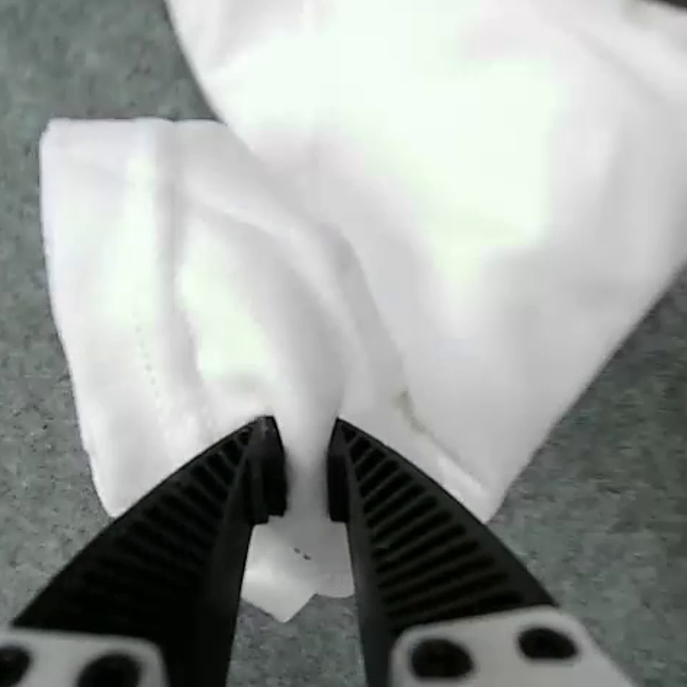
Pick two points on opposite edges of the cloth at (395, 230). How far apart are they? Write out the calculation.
Actual size ≈ 12.2 cm
Edges: (199, 78), (588, 380)
Apparent size = sqrt((588 - 199)^2 + (380 - 78)^2) = 492 px
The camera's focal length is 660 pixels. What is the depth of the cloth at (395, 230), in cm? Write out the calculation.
Depth = focal length * actual size / apparent size = 660 * 12.2 / 492 = 16.4 cm
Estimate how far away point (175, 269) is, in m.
0.16
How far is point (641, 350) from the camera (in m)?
0.17
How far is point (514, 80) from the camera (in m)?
0.15
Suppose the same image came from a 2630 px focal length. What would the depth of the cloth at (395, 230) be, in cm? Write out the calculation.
Depth = focal length * actual size / apparent size = 2630 * 12.2 / 492 = 65.2 cm
